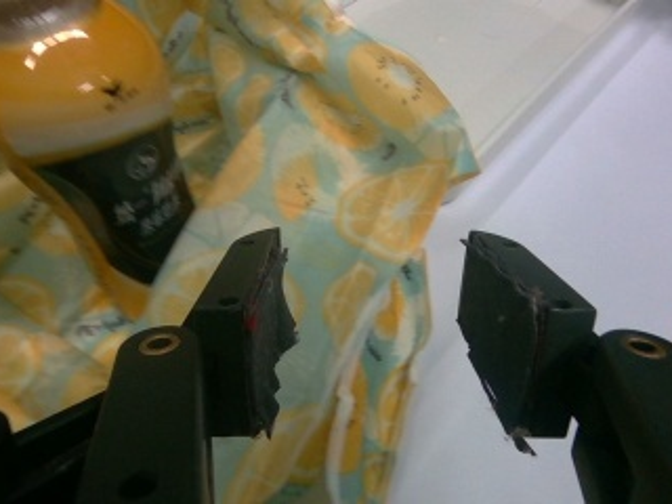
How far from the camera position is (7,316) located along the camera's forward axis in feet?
0.629

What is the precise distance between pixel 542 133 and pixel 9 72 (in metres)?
0.292

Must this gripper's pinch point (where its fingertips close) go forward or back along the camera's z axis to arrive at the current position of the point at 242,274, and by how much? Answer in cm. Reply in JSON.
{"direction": "back", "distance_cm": 2.7}

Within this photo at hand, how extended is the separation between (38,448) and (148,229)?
0.114 metres

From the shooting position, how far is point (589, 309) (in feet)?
0.239

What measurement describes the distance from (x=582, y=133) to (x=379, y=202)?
0.198 meters

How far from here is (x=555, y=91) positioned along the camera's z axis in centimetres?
32.8

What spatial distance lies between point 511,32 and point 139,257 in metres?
0.344

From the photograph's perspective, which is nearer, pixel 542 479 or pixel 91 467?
pixel 91 467

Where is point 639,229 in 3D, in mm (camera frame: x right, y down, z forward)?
(175, -13, 263)

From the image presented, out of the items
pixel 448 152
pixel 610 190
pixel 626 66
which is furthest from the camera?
pixel 626 66

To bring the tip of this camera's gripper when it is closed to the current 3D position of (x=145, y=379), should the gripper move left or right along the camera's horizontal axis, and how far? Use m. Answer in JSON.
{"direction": "left", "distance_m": 0.035}

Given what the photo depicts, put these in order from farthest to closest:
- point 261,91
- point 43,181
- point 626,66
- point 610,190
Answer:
point 626,66 > point 610,190 > point 261,91 > point 43,181

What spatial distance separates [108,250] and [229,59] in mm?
116

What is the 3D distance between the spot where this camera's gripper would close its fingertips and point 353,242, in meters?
0.060

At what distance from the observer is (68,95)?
117 millimetres

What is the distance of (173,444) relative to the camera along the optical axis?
5.2cm

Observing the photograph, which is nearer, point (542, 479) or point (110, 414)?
point (110, 414)

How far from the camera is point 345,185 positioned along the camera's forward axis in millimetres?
194

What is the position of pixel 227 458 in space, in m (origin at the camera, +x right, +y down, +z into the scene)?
(-0.030, 0.057, 0.124)

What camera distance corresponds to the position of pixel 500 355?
0.086m

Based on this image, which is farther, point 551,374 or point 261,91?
point 261,91

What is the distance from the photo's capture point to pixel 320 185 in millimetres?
189

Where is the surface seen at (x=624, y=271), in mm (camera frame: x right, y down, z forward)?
(156, 11, 246)

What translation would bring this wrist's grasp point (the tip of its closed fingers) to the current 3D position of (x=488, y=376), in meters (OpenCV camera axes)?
(0.022, 0.017, -0.023)

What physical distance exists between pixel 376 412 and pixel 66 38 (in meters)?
0.165

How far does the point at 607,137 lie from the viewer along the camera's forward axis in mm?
305
